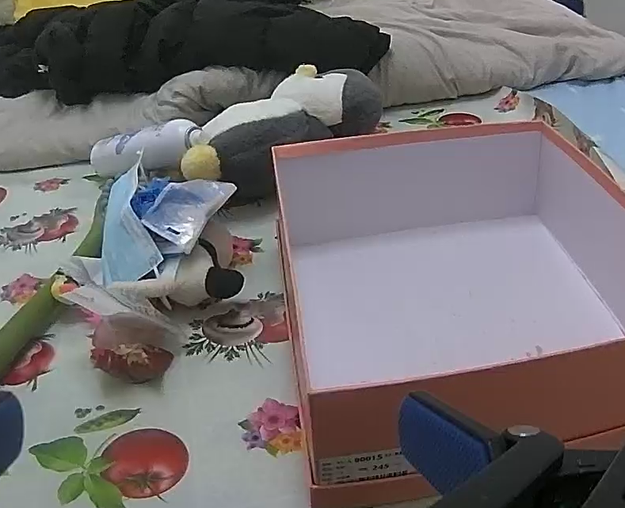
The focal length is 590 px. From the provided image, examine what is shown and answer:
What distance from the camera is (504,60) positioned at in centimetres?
100.3

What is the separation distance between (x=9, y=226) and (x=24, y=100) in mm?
379

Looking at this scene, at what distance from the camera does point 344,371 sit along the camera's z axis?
0.490 meters

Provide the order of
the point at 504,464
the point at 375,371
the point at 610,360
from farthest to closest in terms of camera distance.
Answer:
1. the point at 375,371
2. the point at 610,360
3. the point at 504,464

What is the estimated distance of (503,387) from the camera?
0.331m

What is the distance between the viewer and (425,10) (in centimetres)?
117.1

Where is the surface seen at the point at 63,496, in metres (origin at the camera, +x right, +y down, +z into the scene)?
(-0.184, 0.187, 0.393)

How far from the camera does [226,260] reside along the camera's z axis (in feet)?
1.973

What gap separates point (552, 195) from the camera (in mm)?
622

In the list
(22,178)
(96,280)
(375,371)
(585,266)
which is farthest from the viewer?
(22,178)

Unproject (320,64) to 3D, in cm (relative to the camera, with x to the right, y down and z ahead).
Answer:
(1.8, -28.6, 86.4)

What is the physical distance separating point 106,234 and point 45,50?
0.541m

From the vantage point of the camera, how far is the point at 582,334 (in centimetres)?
50.3

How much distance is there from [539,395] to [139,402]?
323 millimetres

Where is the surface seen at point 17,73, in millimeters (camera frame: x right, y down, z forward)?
(-561, -357, 1000)

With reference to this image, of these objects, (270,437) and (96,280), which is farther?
(96,280)

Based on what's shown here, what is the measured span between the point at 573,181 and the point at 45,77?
0.882m

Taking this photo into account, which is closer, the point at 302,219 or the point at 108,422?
the point at 108,422

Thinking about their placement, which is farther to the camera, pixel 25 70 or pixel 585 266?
pixel 25 70

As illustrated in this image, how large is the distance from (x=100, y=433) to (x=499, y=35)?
3.276 feet

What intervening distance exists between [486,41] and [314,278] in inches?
27.50

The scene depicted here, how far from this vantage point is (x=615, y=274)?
1.666 ft

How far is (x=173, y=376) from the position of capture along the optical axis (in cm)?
50.5
